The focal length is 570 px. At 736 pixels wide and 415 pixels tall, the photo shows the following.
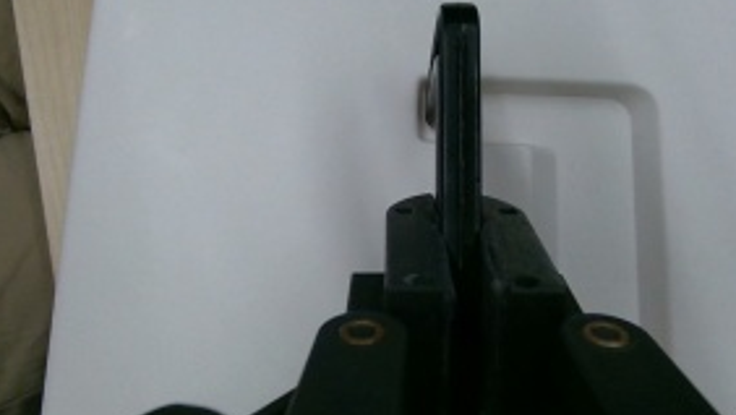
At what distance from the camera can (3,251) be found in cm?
37.3

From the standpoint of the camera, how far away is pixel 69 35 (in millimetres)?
321

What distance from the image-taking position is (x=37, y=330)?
37.6cm

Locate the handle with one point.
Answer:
[460,82]

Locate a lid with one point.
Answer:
(238, 144)

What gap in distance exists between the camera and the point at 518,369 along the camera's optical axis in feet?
0.25

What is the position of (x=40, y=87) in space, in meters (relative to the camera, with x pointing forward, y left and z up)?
(0.313, 0.178, 0.065)

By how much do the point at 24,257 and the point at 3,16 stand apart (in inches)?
7.67

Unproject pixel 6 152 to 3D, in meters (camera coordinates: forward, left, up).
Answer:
(0.418, 0.261, 0.040)

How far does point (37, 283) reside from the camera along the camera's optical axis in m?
0.37

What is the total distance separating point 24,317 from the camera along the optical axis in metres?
0.37

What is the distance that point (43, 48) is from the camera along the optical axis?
319 millimetres

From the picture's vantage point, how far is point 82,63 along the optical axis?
317 millimetres
